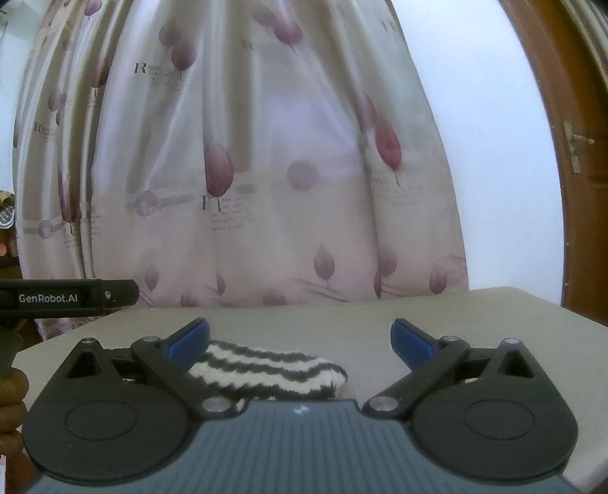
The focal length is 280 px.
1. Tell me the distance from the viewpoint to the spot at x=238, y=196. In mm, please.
Approx. 669 millimetres.
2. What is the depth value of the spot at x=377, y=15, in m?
Approx. 0.616 metres.
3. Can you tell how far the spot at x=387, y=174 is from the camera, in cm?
Approx. 61.8 centimetres.
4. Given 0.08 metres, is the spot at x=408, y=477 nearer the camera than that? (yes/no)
Yes.
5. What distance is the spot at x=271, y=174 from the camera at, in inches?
Approx. 27.0 inches.
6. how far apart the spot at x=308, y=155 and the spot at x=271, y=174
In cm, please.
Approx. 10.5 centimetres.
